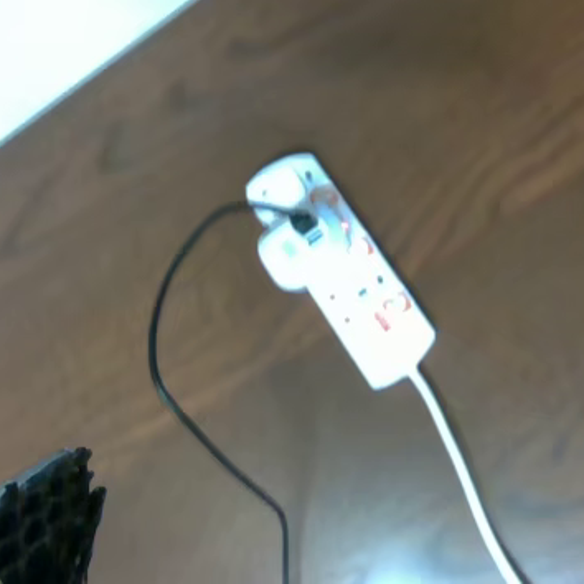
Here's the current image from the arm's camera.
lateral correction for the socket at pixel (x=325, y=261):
left
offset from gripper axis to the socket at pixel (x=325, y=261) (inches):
0.4 left and 3.3 down
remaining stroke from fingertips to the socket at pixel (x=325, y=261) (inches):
12.2
